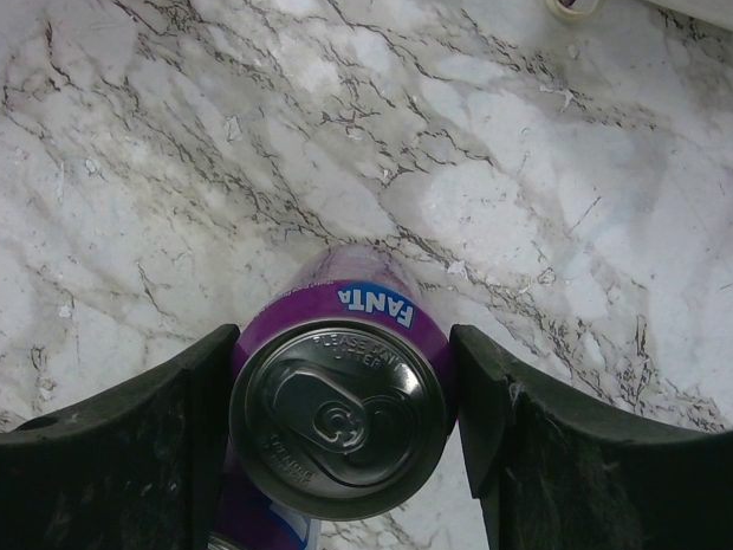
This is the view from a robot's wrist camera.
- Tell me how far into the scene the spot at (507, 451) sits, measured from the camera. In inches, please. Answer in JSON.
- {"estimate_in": 4}
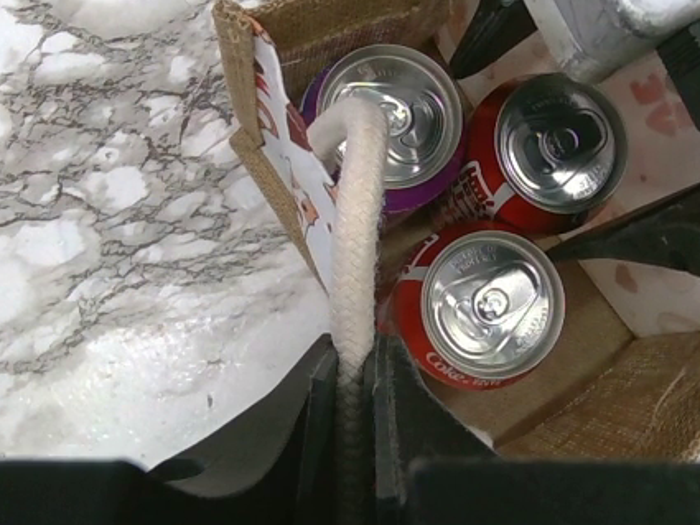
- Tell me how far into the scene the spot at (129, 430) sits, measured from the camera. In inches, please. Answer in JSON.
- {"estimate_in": 13}
